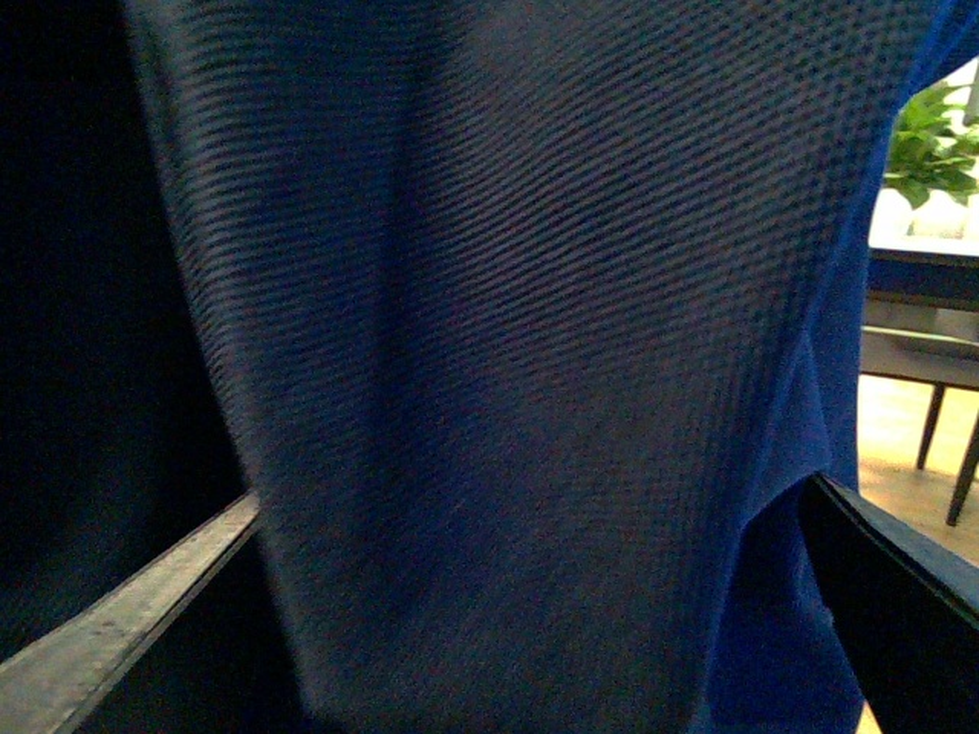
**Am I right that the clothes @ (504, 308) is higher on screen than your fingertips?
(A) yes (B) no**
(A)

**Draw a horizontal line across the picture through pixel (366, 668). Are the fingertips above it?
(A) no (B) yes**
(B)

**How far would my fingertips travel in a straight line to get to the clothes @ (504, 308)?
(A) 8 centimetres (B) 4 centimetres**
(B)

